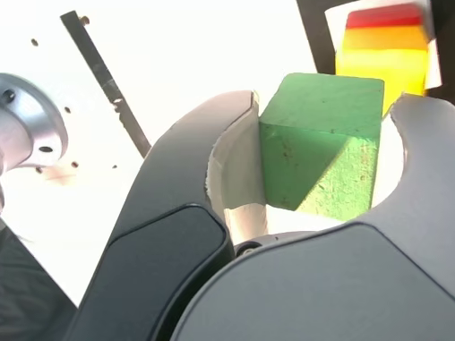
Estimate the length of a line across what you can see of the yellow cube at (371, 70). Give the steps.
True size ≈ 4.2 cm
Opposite edges: (336, 72), (427, 67)
Apparent size = √((427 − 336)² + (72 − 67)²) = 91 px
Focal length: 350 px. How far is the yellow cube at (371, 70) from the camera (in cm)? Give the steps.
Distance = focal length × true size / apparent size = 350 × 4.2 / 91 = 16.2 cm
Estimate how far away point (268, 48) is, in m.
0.255
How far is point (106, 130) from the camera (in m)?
0.338
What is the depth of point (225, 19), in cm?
25.2
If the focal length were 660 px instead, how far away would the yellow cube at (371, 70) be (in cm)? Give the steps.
Distance = focal length × true size / apparent size = 660 × 4.2 / 91 = 30.5 cm
